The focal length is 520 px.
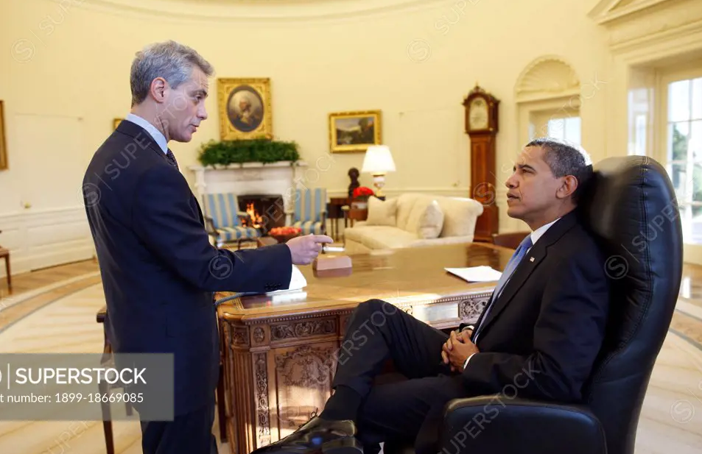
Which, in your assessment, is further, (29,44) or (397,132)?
(397,132)

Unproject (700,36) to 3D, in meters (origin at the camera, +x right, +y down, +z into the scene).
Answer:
(3.99, -2.18, 5.96)

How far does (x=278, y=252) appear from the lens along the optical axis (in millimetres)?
1691

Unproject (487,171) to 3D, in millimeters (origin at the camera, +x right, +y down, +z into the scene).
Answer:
(2405, -990, 9172)

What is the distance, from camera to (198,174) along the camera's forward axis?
32.4 ft

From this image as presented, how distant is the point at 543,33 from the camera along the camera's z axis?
8379mm

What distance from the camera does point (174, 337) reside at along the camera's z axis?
1.56 metres

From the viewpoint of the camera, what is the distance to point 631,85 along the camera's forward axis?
705cm

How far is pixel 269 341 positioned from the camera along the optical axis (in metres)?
2.33

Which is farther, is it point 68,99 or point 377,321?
point 68,99

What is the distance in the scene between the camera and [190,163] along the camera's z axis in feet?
33.3

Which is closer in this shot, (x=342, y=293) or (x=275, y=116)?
(x=342, y=293)

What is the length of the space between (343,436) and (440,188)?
8625 mm

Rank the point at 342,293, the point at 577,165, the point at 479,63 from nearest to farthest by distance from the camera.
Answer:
1. the point at 577,165
2. the point at 342,293
3. the point at 479,63

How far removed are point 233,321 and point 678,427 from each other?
253 cm

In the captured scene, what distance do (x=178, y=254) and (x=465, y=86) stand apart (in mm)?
8893

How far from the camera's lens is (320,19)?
10.5 meters

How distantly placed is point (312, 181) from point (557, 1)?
5.48 m

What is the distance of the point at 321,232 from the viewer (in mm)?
8798

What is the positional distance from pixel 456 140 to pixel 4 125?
24.3 ft

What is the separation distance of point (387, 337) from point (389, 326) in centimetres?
5

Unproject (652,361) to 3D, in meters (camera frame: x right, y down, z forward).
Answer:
(0.94, 0.42, 1.63)

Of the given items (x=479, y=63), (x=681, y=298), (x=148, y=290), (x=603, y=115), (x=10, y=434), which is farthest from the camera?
(x=479, y=63)
